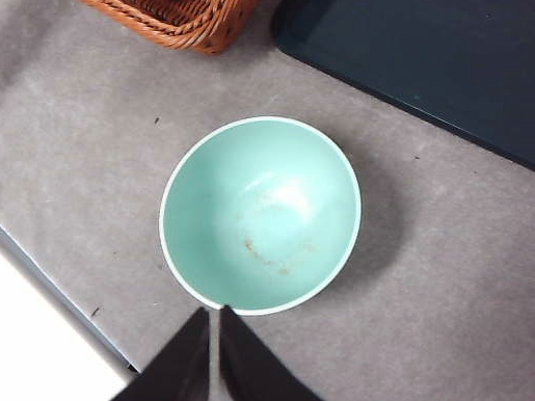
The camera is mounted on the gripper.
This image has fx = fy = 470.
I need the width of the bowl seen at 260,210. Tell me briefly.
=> 0.119 m or so.
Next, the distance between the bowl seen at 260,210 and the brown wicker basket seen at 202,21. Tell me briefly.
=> Close to 0.134 m.
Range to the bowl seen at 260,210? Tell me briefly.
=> 0.328 m, roughly.
